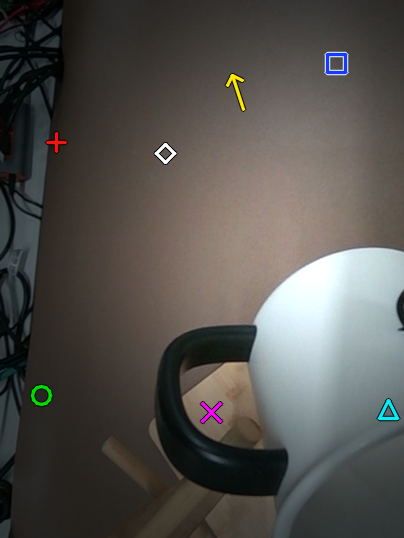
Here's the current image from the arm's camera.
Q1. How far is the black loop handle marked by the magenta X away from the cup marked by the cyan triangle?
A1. About 39.3 cm.

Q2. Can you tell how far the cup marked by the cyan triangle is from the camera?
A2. I'd say 10.9 cm.

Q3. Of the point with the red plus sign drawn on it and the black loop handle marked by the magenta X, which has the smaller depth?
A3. The black loop handle marked by the magenta X, it seems.

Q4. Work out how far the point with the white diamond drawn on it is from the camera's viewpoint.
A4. The depth is 56.0 cm.

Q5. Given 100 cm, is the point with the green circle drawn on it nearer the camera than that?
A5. Yes.

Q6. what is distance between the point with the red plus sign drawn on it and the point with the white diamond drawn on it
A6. Close to 14.4 cm.

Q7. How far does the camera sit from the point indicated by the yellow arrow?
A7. Roughly 55.4 cm.

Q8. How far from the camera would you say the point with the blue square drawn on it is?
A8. That's 52.2 cm.

